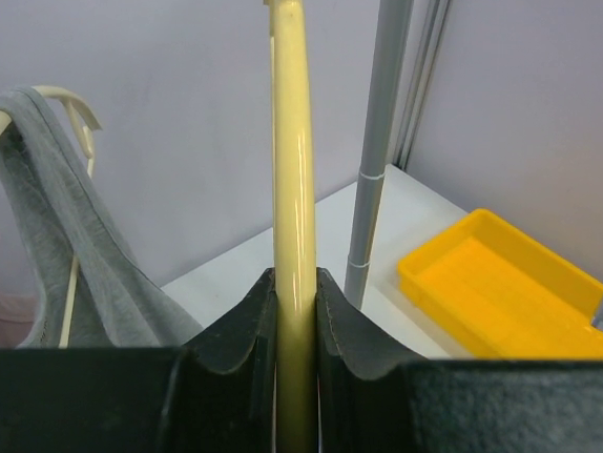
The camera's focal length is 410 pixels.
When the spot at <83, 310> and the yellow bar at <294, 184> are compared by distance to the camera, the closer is the yellow bar at <294, 184>.
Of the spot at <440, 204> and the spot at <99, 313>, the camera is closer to the spot at <99, 313>.
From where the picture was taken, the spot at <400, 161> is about 1006 mm away.
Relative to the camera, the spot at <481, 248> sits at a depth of 797 mm.
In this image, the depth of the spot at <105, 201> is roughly 549 mm.
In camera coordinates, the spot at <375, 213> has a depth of 371 mm.
